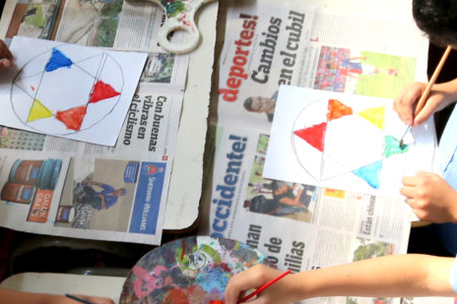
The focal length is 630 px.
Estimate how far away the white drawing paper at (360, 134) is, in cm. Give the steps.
Edge pixels: (270, 132), (433, 155)
Real size: about 28.9 cm
Size in pixels = sqrt((433 - 270)^2 + (155 - 132)^2) = 165 px
Distance from the camera = focal length * real size / size in pixels = 630 * 28.9 / 165 = 110.3 cm
